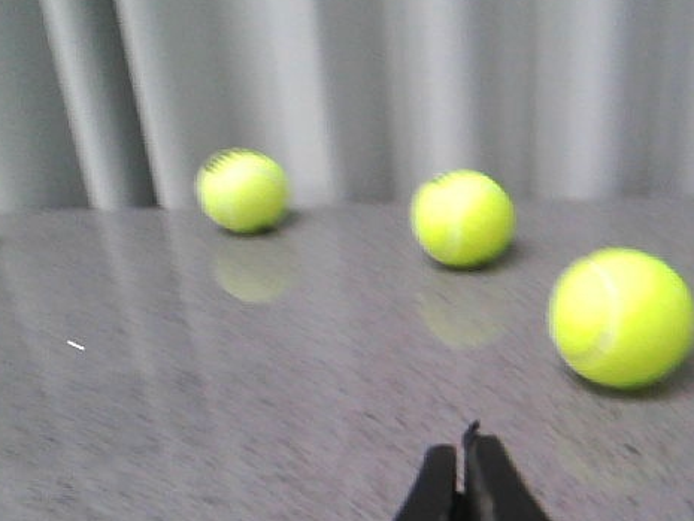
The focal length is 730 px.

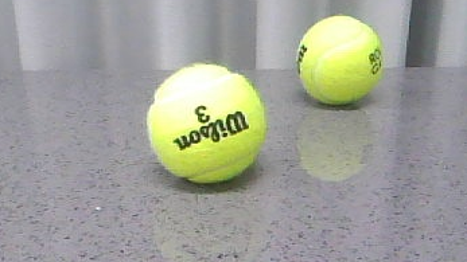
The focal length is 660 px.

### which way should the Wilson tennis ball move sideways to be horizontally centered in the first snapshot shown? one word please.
right

